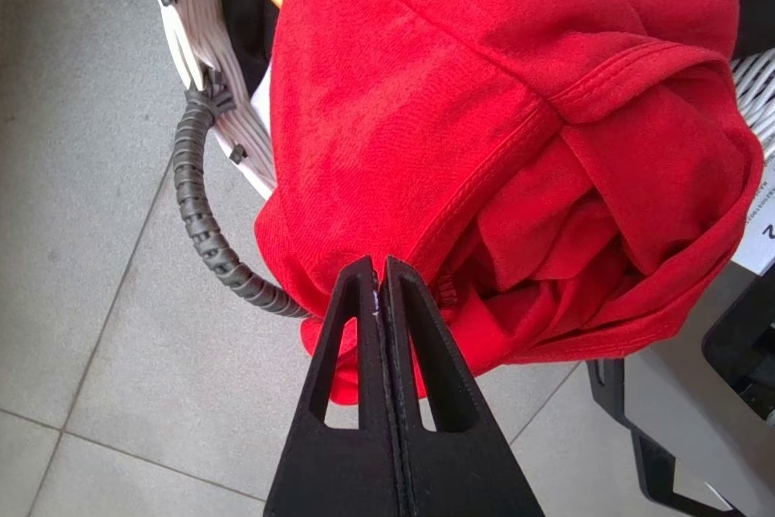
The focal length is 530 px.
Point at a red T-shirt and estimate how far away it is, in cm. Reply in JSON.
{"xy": [458, 152], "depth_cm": 17.5}
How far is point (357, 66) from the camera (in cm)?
18.6
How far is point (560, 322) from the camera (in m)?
0.227
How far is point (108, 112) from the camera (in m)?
0.557
